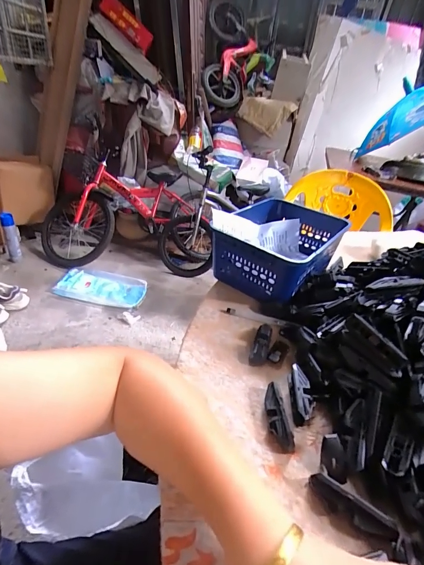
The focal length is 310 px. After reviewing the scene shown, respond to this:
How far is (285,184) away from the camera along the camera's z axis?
2.724 m

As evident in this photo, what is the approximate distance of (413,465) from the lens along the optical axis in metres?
0.284

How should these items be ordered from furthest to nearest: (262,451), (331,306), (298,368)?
(331,306), (298,368), (262,451)

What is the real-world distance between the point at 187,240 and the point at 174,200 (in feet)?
0.878

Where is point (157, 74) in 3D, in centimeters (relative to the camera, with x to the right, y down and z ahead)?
(-27.3, -103.2, 154.7)

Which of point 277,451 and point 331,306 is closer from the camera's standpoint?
point 277,451

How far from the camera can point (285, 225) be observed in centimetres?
64.7

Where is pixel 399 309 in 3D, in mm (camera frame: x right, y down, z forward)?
(227, 33, 378)

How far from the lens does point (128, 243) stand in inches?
83.10

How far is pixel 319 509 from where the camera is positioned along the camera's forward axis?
0.892ft

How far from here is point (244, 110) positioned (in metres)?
2.405

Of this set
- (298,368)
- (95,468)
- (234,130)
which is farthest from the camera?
(234,130)

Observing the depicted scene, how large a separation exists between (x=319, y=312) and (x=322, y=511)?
24.1 cm

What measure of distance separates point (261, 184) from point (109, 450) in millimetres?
1970

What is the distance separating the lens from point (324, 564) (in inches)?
7.35

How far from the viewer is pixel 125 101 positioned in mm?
1612

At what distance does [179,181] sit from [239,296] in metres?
1.691

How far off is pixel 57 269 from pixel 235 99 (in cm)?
178.4

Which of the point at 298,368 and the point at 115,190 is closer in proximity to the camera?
the point at 298,368

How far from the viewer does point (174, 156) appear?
2.034m

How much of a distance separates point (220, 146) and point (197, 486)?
2394mm

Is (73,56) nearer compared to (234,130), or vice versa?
(73,56)

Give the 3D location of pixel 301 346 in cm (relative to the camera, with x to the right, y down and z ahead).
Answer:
(11.5, 8.2, 40.0)
